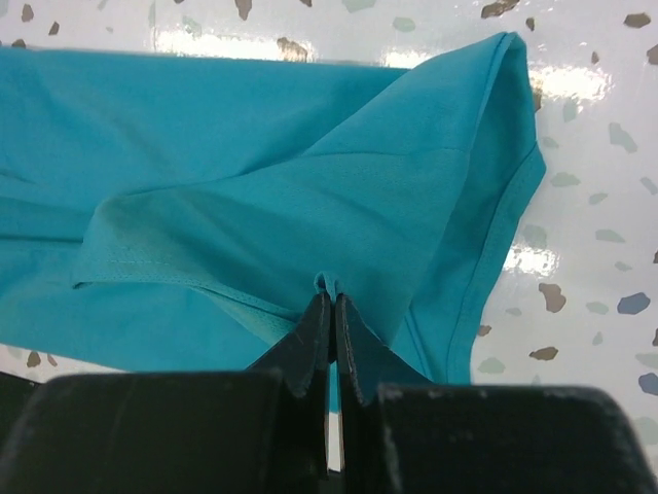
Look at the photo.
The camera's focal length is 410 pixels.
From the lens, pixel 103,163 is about 26 centimetres away.
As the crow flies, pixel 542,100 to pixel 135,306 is 29 centimetres.
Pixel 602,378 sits 23 centimetres from the camera.
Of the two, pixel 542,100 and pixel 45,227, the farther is pixel 45,227.
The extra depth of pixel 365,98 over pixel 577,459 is 19 centimetres.
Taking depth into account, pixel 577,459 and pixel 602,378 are 25 centimetres apart.
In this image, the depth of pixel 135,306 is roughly 29 centimetres.
